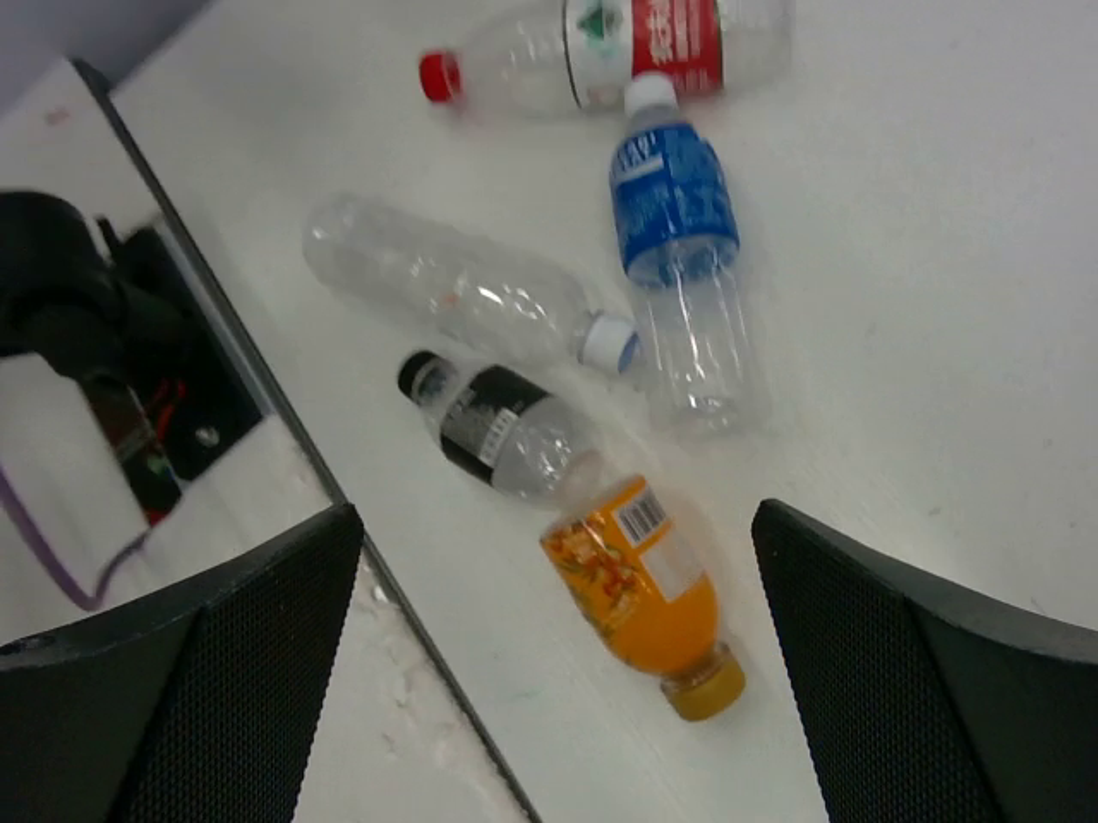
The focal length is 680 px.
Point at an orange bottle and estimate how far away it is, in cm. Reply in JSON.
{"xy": [639, 583], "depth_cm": 31.4}
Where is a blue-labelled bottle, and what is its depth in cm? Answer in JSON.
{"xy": [673, 206], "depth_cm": 34.7}
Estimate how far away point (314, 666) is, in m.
0.12
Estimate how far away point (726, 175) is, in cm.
40.8
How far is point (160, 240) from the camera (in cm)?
50.0
